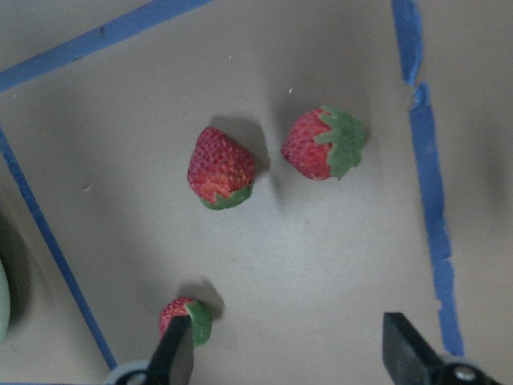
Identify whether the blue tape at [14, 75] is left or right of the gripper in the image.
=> left
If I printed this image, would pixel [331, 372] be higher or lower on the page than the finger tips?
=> lower
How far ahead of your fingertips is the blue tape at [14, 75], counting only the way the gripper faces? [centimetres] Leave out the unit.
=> 6.1
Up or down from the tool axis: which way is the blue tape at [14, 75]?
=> up
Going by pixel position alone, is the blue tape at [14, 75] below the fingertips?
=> no
